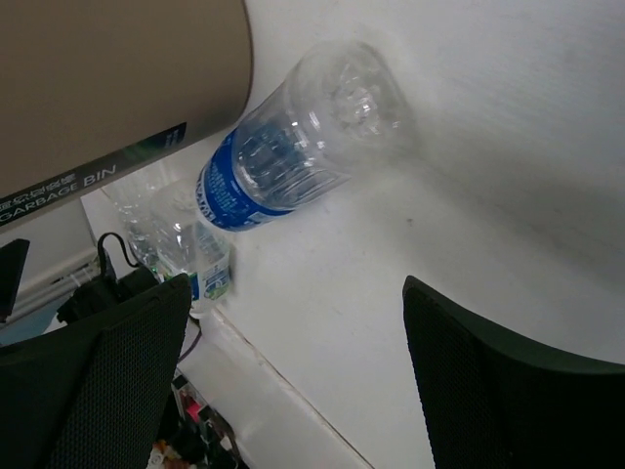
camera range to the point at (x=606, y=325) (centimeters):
19
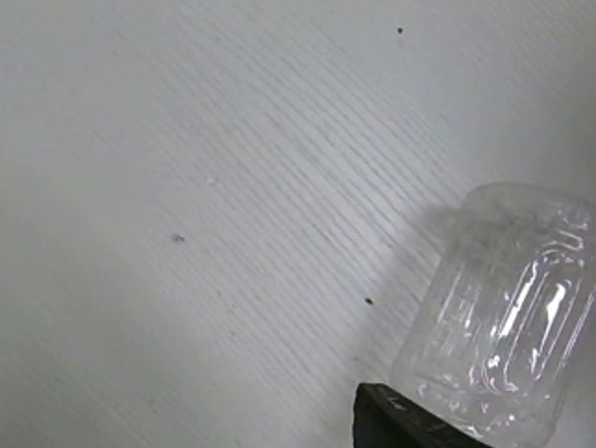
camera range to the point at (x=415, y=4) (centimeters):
35
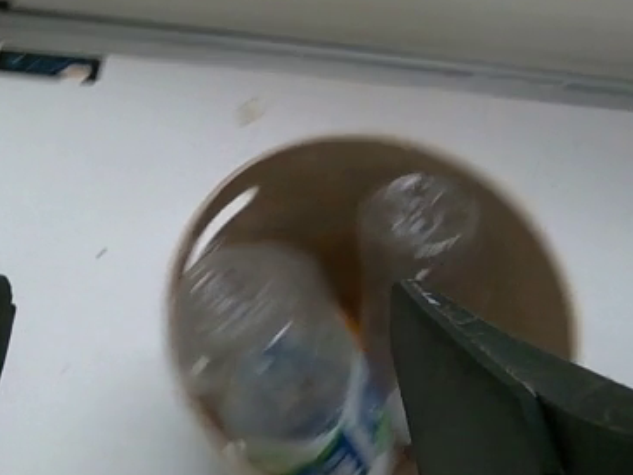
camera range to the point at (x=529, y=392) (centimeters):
9
